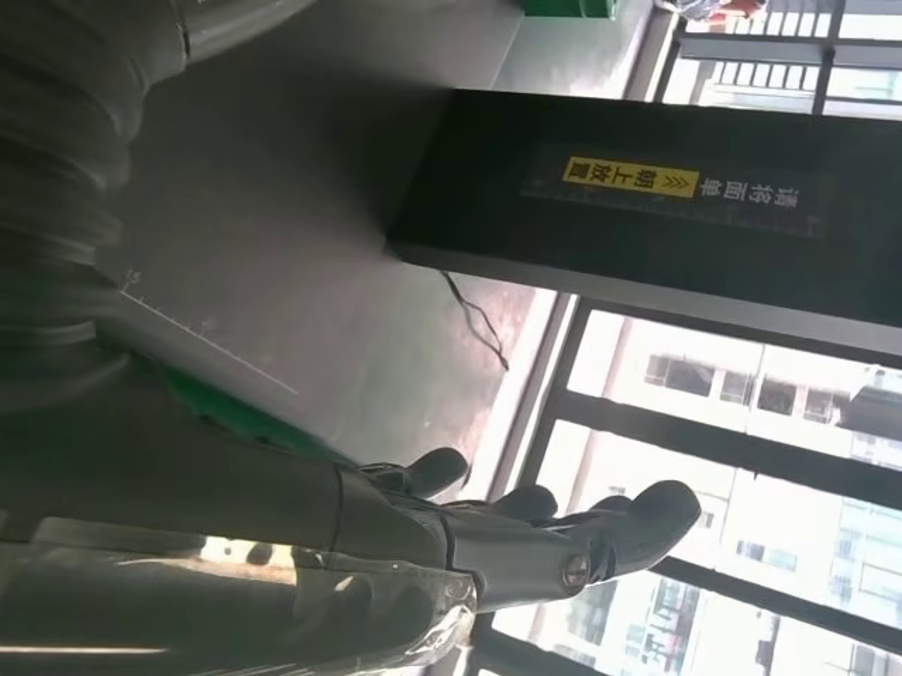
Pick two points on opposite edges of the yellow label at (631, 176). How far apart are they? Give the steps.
True size ≈ 9.1 cm
Opposite edges: (565, 168), (696, 185)
Size in pixels = √((696 - 565)² + (185 - 168)²) = 132 px
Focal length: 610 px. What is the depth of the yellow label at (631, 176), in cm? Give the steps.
Distance = focal length · true size / size in pixels = 610 · 9.1 / 132 = 42.1 cm
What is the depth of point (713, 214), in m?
0.38
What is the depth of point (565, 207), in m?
0.41
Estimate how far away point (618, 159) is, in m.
0.41
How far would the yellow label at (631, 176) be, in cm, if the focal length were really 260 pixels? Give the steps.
Distance = focal length · true size / size in pixels = 260 · 9.1 / 132 = 17.9 cm
